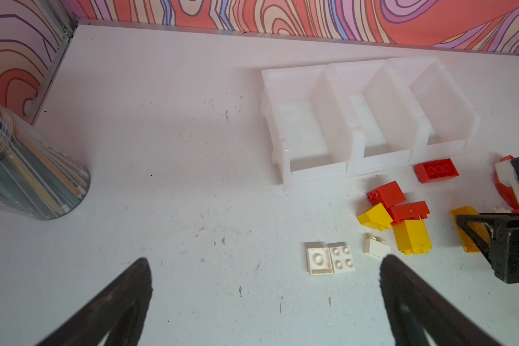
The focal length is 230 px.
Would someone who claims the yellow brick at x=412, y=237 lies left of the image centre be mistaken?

yes

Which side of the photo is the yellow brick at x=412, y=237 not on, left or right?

left

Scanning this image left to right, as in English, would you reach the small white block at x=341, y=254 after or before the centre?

after

